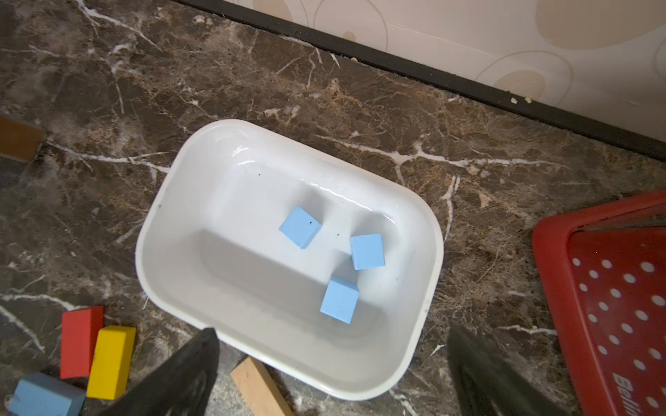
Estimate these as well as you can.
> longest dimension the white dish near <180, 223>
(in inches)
About 9.7 inches.
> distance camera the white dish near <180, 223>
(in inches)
About 9.1 inches.
